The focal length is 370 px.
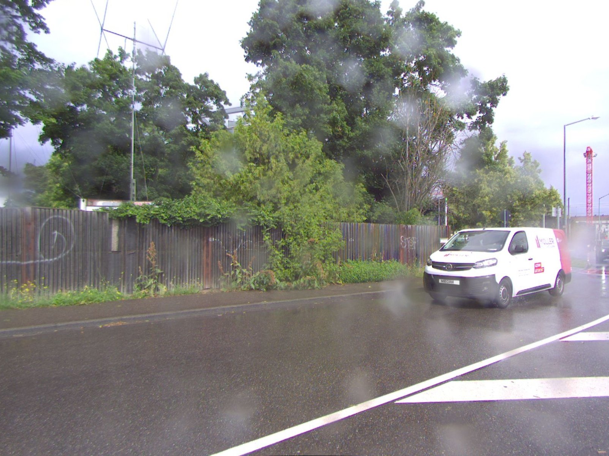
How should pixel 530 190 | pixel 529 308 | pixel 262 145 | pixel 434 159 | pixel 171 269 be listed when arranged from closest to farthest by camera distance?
pixel 529 308, pixel 171 269, pixel 262 145, pixel 434 159, pixel 530 190

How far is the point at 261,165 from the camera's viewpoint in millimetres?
14366

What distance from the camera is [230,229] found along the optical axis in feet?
36.1

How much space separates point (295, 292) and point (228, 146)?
600 centimetres

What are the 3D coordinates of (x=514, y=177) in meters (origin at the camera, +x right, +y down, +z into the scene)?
(18.32, -4.20, 32.24)

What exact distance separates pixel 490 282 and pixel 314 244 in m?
4.88

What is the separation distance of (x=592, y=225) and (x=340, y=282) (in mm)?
69382

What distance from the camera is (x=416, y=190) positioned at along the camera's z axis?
16.6 m

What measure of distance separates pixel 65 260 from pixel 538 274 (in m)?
11.6

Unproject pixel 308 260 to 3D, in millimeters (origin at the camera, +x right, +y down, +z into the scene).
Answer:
(148, 990, 11758)

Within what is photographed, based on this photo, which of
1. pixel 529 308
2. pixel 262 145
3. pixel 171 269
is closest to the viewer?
pixel 529 308

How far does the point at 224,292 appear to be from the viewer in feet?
33.7

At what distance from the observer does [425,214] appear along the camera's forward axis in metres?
16.8

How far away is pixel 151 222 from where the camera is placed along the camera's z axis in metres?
9.70

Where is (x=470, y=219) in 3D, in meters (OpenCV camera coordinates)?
(18.96, -0.96, 42.38)

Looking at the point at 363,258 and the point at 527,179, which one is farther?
the point at 527,179

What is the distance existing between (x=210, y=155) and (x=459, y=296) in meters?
9.57

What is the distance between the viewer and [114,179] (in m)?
26.1

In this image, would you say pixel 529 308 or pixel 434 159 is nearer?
pixel 529 308

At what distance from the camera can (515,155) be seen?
108ft

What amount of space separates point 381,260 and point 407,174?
4517 mm

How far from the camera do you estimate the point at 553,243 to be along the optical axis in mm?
10589

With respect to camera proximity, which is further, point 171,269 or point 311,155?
point 311,155
